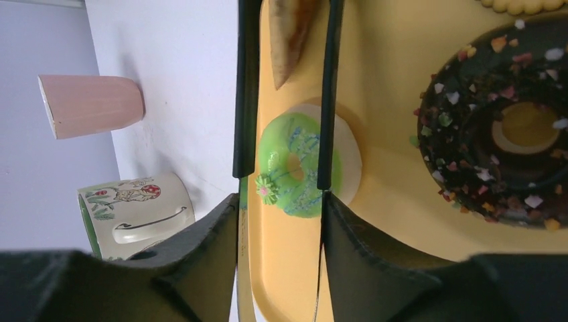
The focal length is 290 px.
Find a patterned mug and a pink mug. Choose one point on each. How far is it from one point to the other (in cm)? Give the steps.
Patterned mug: pixel (134, 211), depth ≈ 32.9 cm
Pink mug: pixel (90, 105), depth ≈ 37.1 cm
Difference in the image plane ≈ 15.2 cm
Depth difference = 37.1 − 32.9 = 4.2 cm
Distance = √(difference in the image plane² + depth difference²) = √(15.2² + 4.2²) = 15.8 cm
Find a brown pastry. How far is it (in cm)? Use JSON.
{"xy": [289, 33], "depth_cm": 15.6}
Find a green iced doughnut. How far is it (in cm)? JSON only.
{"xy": [295, 164], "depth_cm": 14.7}
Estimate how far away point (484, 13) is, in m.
0.107
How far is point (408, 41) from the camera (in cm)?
13.0
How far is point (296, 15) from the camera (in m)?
0.153
